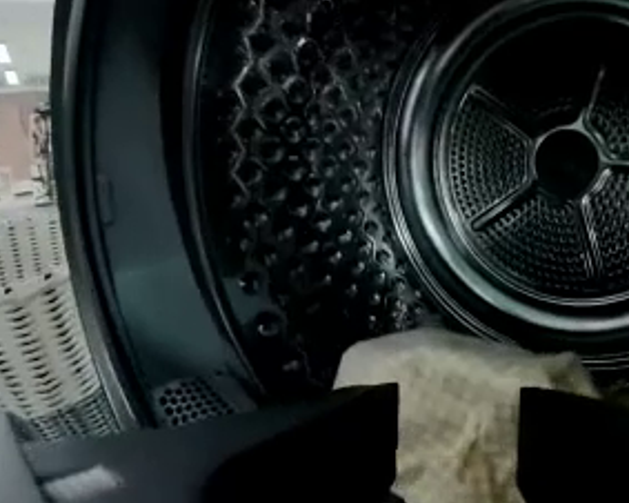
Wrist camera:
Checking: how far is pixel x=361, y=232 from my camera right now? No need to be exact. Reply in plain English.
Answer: Relative to the camera, pixel x=361, y=232 sits at a depth of 46 cm.
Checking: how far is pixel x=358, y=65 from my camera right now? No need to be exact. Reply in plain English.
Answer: Relative to the camera, pixel x=358, y=65 sits at a depth of 39 cm.
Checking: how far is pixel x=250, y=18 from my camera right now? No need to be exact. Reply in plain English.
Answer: Relative to the camera, pixel x=250, y=18 sits at a depth of 29 cm.
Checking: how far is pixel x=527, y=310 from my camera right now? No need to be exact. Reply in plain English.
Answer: Relative to the camera, pixel x=527, y=310 sits at a depth of 39 cm.
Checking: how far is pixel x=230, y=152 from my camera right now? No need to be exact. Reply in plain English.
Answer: Relative to the camera, pixel x=230, y=152 sits at a depth of 34 cm.
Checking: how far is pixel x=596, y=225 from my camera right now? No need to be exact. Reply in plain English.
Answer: Relative to the camera, pixel x=596, y=225 sits at a depth of 31 cm.
